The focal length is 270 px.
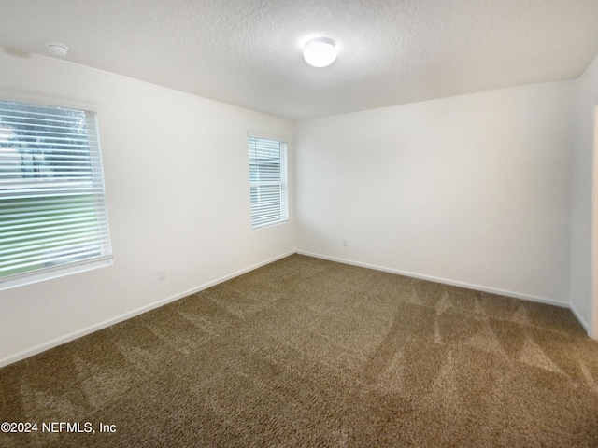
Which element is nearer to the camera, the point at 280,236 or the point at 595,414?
the point at 595,414

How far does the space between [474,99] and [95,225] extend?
14.1 feet

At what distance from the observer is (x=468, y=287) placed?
3.43 metres

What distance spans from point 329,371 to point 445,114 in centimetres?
324

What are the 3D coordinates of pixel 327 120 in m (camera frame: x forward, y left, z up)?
(4.34, -0.47, 1.69)

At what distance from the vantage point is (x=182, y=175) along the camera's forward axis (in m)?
3.15

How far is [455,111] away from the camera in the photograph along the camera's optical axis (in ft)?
10.6

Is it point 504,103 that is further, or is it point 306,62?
point 504,103

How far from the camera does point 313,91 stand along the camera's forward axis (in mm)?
3043

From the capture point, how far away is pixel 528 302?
9.91 ft

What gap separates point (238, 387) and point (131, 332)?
1.37m

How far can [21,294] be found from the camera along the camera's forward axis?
2135 millimetres

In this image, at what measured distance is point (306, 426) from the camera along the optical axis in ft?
5.08

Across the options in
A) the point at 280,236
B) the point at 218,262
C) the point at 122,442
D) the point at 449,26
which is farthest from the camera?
the point at 280,236

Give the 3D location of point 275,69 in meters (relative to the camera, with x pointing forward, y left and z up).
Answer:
(2.41, 0.22, 1.40)

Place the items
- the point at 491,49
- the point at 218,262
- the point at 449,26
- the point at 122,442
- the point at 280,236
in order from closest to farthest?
1. the point at 122,442
2. the point at 449,26
3. the point at 491,49
4. the point at 218,262
5. the point at 280,236

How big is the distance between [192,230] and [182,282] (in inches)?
25.7

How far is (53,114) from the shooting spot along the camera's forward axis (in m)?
2.24

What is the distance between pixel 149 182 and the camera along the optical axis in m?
2.85

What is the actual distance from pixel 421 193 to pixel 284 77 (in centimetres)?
232

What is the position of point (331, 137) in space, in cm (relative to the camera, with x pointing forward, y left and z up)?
(434, -53, 141)

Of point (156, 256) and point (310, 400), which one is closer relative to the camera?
point (310, 400)

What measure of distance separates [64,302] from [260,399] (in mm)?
1974
